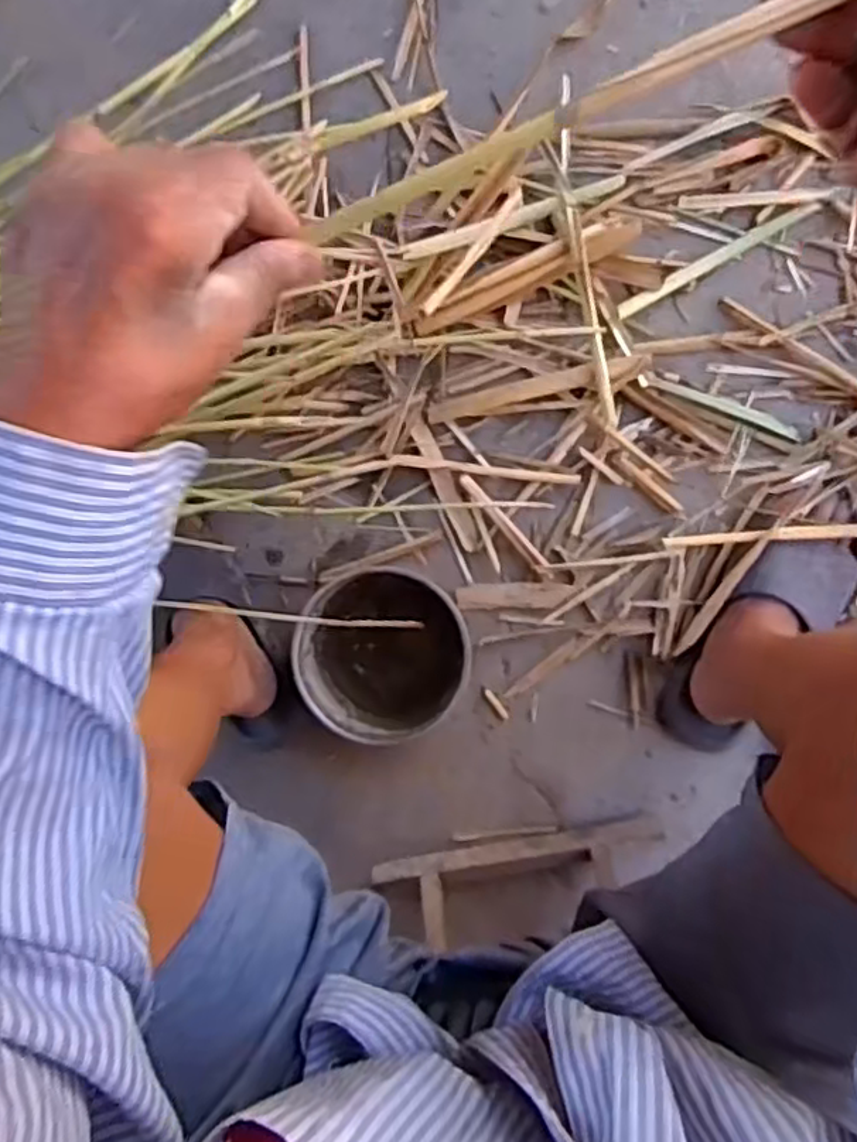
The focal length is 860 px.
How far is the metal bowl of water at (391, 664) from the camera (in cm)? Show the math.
Endpoints: (289, 656), (472, 656)
True size: about 17.3 cm
Size in the image = 472 - 289 = 183 px
Distance from the camera = focal length * true size / size in the image = 860 * 17.3 / 183 = 81.3 cm
